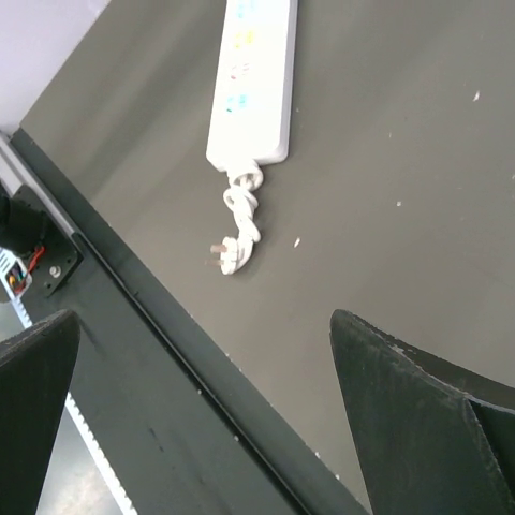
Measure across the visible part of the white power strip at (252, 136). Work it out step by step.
Actual span ≈ 8.2 cm
Opposite edges: (209, 133), (288, 139)
Span in pixels = √((288 - 209)² + (139 - 133)²) = 79 px
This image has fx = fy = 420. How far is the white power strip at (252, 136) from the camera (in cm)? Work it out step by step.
Depth = focal length × actual span / span in pixels = 420 × 8.2 / 79 = 43.6 cm
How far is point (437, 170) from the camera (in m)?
0.336
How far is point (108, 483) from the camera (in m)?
0.394
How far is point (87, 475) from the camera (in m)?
0.409
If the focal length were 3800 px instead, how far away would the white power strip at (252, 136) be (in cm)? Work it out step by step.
Depth = focal length × actual span / span in pixels = 3800 × 8.2 / 79 = 394.4 cm
